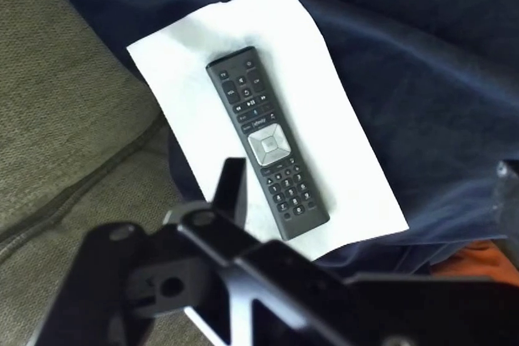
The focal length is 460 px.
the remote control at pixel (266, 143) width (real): 1.8 inches
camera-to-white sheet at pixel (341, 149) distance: 17.6 inches
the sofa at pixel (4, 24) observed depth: 15.1 inches
